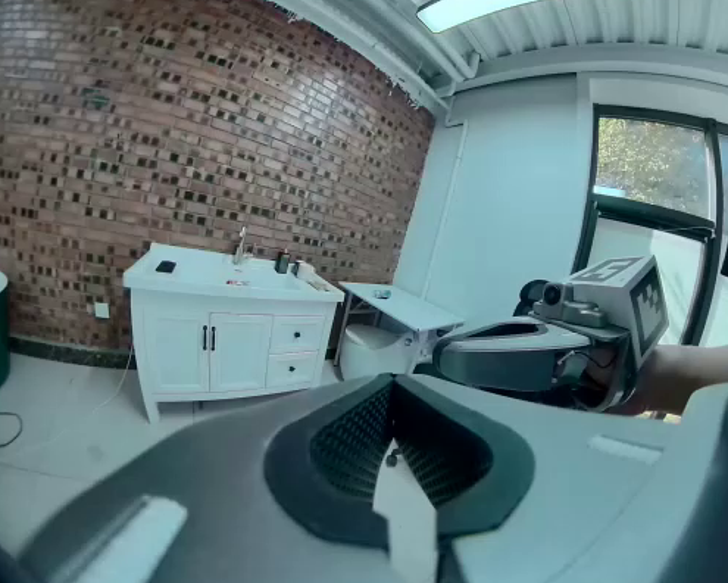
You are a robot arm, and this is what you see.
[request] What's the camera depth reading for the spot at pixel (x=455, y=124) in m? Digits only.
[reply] 1.57
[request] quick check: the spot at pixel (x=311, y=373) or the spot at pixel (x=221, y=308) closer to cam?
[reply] spot at pixel (x=221, y=308)
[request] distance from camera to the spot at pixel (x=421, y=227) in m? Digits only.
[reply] 1.89
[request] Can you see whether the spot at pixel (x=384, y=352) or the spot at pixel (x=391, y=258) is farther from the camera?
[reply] spot at pixel (x=391, y=258)
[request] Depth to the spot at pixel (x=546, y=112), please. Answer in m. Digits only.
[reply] 0.98
